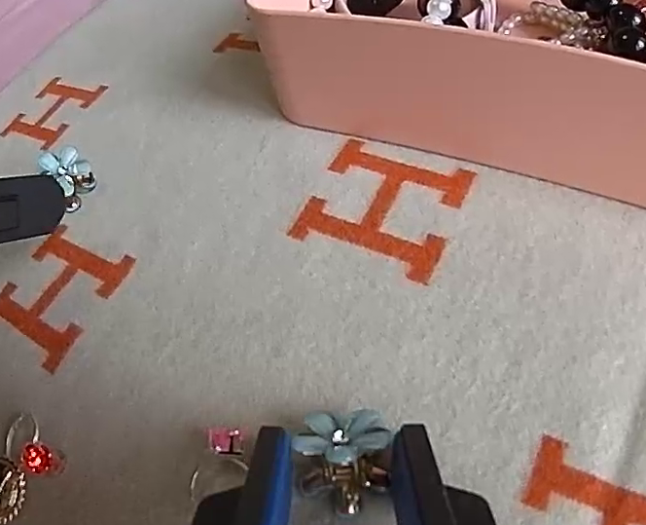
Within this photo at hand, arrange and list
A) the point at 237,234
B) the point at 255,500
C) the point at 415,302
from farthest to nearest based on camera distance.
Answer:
the point at 237,234, the point at 415,302, the point at 255,500

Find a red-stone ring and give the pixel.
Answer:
[37,457]

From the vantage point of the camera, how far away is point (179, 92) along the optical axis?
0.779 feet

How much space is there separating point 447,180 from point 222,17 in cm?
16.2

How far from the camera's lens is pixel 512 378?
0.13 meters

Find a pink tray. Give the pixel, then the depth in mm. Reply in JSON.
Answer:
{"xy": [494, 106], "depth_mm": 158}

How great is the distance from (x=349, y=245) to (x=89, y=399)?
0.09 metres

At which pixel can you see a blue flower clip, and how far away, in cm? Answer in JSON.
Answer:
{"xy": [340, 434], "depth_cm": 12.5}

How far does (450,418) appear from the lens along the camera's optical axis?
13.1cm

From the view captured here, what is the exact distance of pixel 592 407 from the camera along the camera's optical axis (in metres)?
0.12

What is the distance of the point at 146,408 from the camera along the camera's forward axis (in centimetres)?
14.8

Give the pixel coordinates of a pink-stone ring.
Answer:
(222, 447)

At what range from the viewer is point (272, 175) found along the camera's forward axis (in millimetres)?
192

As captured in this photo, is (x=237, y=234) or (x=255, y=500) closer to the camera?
(x=255, y=500)

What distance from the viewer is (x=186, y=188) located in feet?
0.65

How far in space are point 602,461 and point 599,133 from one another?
0.09 metres

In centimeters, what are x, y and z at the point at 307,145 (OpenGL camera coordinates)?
(-0.5, 3.9, -19.9)

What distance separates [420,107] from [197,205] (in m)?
0.08

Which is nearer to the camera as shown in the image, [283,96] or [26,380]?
[26,380]

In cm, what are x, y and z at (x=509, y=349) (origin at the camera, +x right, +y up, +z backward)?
(4.5, -2.1, -13.8)

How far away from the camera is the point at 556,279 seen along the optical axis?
0.15 m
